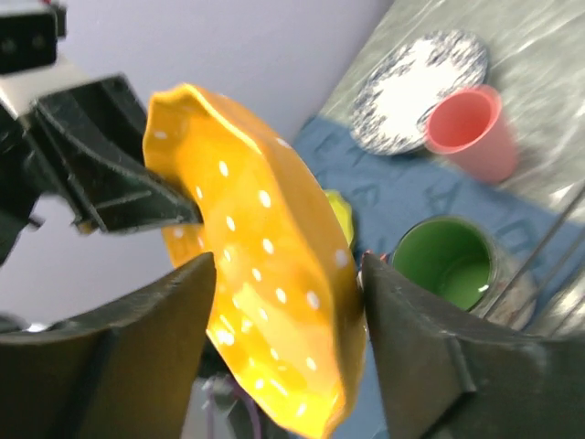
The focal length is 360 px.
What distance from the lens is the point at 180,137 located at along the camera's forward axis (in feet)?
0.667

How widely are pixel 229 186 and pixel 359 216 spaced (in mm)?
396

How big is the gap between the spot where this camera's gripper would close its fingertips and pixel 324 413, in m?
0.084

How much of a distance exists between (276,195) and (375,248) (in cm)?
41.6

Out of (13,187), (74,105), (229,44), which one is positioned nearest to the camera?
(74,105)

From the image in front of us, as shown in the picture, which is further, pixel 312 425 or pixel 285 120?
pixel 285 120

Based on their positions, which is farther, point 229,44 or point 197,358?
point 229,44

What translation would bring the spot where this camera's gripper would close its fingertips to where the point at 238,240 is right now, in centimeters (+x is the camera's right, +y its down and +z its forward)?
(-3.0, -0.5, 5.6)

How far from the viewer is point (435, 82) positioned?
1.782 ft

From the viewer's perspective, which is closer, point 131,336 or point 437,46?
point 131,336

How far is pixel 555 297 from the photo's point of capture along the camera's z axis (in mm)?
347

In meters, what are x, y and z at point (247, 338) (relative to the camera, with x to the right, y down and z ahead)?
(-0.036, 0.083, 0.246)

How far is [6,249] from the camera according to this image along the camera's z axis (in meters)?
0.325

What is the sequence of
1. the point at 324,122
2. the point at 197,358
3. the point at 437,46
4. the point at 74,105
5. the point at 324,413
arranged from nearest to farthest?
the point at 197,358 → the point at 324,413 → the point at 74,105 → the point at 437,46 → the point at 324,122

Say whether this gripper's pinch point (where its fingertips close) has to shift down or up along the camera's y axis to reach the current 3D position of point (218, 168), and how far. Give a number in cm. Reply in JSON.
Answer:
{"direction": "up", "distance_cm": 4.4}

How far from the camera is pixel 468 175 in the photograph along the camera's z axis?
0.461 meters

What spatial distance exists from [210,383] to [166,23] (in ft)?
2.153

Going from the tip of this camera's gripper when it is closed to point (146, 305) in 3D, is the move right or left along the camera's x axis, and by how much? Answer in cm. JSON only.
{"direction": "left", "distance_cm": 3.3}

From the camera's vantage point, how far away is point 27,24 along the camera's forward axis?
0.217 meters

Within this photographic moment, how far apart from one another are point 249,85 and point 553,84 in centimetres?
51.5

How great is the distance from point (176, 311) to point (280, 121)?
2.356 ft

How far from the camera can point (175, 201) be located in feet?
0.753

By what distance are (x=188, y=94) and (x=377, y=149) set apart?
0.439 metres

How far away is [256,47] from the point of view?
70.1 cm

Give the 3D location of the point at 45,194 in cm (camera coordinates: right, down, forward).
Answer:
(-21.4, -2.0, 29.9)

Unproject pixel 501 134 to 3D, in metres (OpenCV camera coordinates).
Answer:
(0.207, -0.085, 0.365)

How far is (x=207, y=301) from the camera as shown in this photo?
140mm
